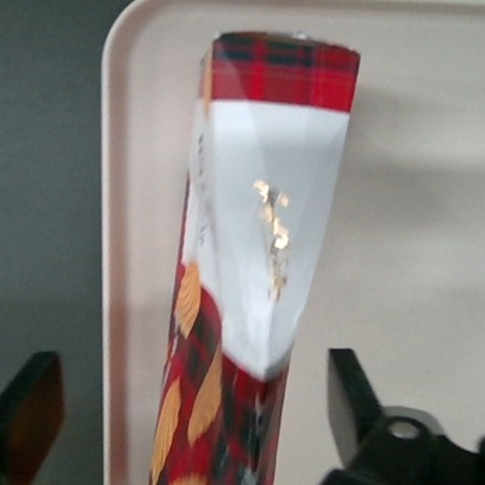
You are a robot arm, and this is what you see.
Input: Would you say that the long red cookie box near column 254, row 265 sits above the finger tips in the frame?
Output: yes
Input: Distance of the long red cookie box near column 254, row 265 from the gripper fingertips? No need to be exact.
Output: around 4 cm
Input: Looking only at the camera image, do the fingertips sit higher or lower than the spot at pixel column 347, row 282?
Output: lower
